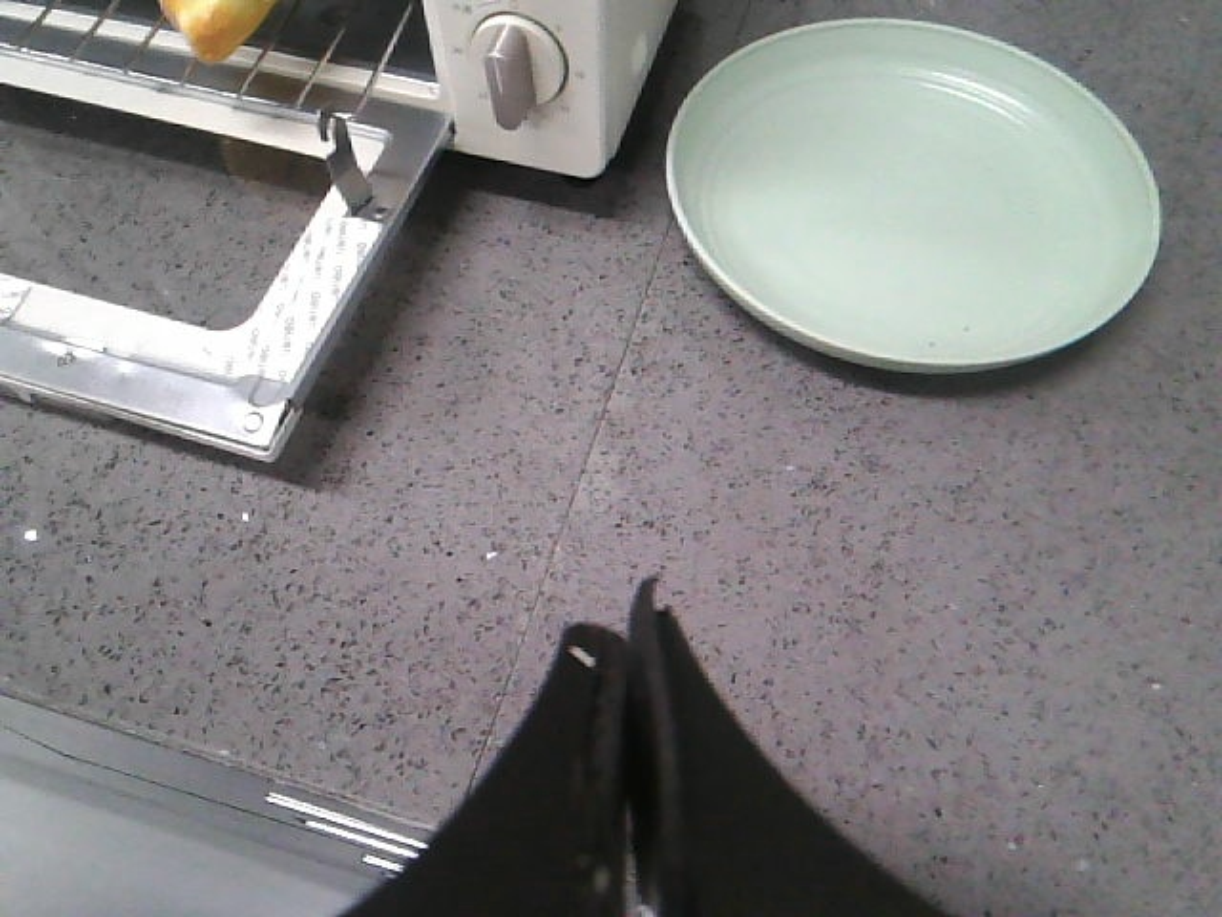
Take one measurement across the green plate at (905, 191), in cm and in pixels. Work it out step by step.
Actual span ≈ 19.4 cm
Edges: (667, 171), (1159, 222)
Apparent span = √((1159 - 667)² + (222 - 171)²) = 495 px
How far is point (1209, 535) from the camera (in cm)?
33.1
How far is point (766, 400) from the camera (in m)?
0.36
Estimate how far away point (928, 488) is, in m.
0.34
